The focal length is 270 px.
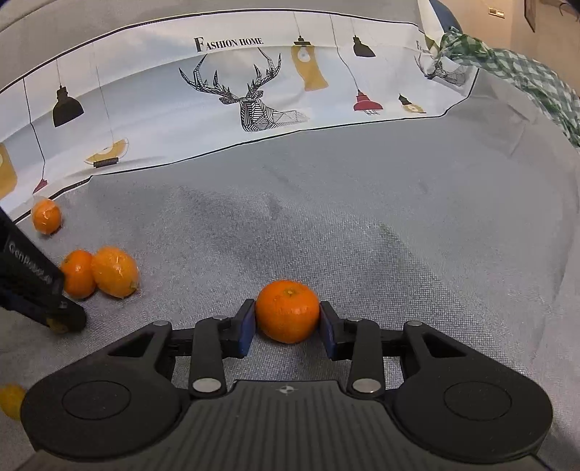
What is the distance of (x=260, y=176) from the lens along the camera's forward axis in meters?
0.28

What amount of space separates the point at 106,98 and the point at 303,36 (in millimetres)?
381

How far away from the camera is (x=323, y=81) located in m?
0.46

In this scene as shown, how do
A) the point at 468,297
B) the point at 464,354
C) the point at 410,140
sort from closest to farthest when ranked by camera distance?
the point at 464,354, the point at 468,297, the point at 410,140

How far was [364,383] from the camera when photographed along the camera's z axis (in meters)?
0.06

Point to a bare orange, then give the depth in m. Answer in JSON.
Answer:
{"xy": [287, 312], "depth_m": 0.121}

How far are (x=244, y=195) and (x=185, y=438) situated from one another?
20.6 centimetres

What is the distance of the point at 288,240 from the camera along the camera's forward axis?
0.19 meters

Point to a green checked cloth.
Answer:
(508, 69)

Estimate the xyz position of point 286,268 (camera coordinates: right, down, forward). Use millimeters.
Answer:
(-1, 16, 178)

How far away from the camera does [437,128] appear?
0.44 meters

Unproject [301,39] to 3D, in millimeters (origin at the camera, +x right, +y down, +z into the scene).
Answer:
(25, -401, 422)

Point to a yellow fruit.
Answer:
[11, 400]

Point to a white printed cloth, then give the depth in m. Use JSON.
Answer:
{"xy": [218, 120], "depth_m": 0.378}

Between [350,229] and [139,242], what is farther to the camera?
[139,242]

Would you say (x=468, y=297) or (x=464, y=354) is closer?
(x=464, y=354)

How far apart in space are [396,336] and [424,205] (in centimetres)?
19.8

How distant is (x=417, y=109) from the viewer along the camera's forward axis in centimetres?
52.0

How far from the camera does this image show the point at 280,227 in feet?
0.63

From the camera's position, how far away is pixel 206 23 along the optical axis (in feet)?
1.08
